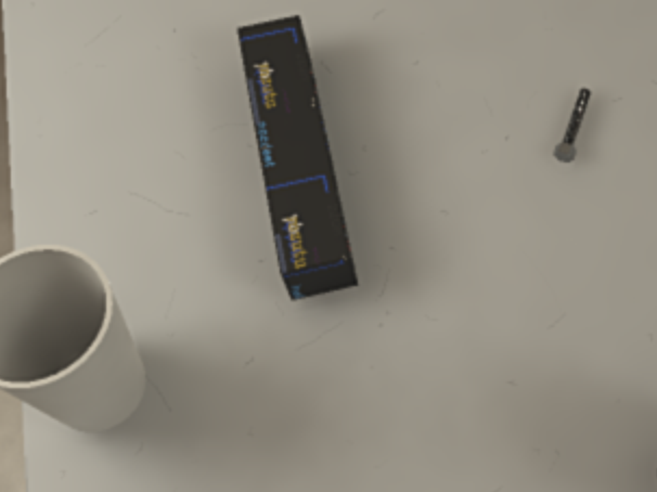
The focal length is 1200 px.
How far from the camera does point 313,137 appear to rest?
2.527 ft

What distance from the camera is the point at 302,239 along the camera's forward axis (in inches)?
29.03

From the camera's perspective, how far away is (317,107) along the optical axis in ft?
2.561

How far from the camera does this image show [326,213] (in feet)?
2.439

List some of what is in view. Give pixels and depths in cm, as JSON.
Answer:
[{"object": "box", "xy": [295, 159], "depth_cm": 76.5}, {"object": "cup", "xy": [50, 330], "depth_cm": 73.9}]

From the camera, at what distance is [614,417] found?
27.42 inches

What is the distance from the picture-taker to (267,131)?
0.778m

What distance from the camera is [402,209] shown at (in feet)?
2.568

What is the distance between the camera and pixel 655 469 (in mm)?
679

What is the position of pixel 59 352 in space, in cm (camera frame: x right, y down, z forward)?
(-16.0, 6.4, 75.5)
